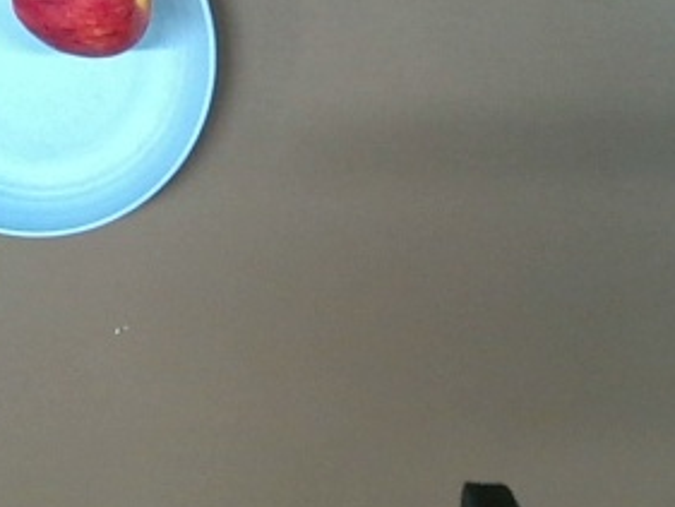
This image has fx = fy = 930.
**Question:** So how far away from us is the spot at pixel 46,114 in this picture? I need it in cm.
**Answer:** 49.2

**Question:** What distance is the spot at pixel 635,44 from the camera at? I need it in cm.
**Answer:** 50.8

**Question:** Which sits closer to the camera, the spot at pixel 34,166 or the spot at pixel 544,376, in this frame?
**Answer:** spot at pixel 34,166

